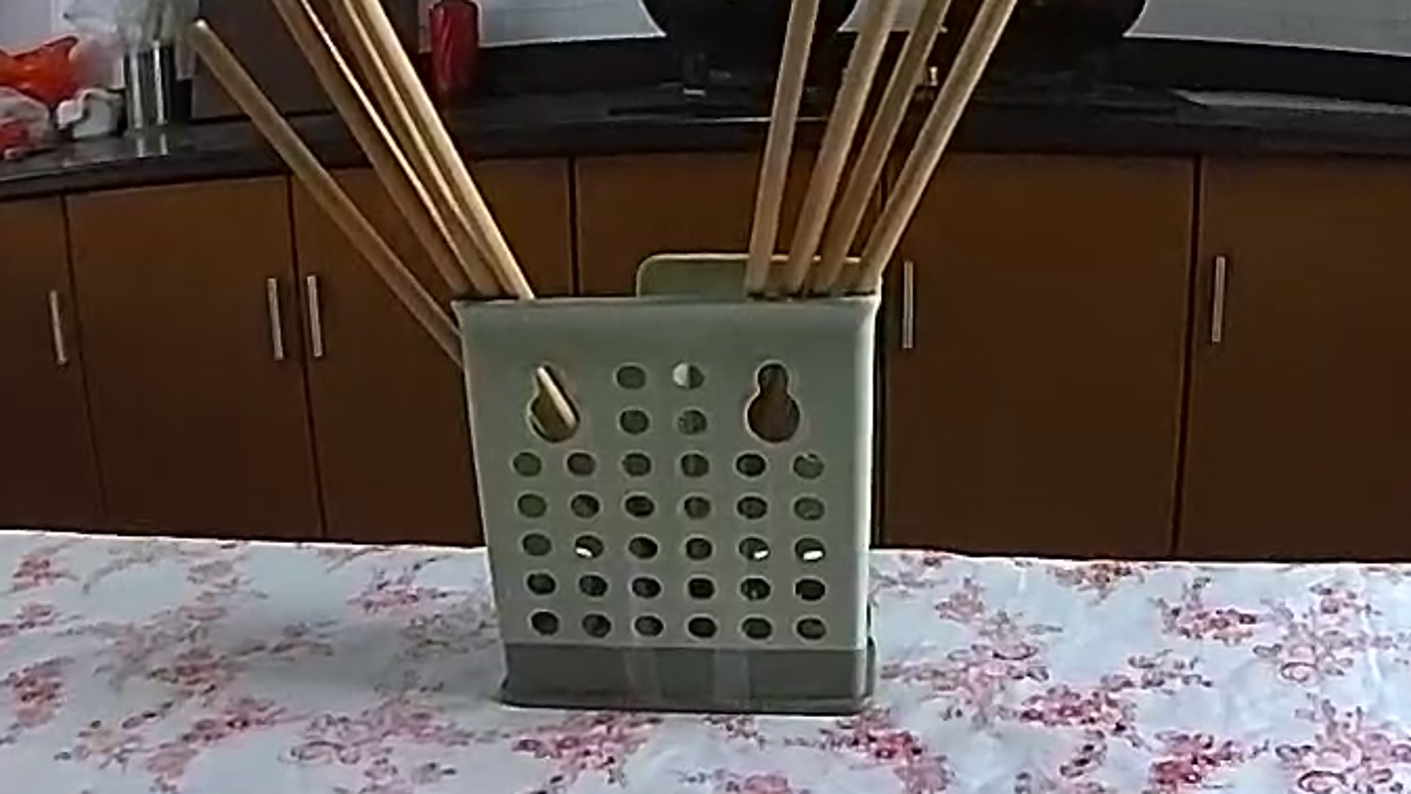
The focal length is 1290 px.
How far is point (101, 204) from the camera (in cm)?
146.7
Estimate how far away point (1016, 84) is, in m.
1.65
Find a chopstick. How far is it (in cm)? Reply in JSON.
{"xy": [765, 223], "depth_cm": 35.8}
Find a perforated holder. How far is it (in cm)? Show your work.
Position in the image: (673, 524)
Edge pixels: (666, 256), (666, 707)
Size in pixels = 707 − 256 = 451 px
Actual size ≈ 15.2 cm
Distance from the camera = focal length × actual size ÷ size in pixels = 1290 × 15.2 ÷ 451 = 43.5 cm
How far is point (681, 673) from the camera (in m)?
0.42
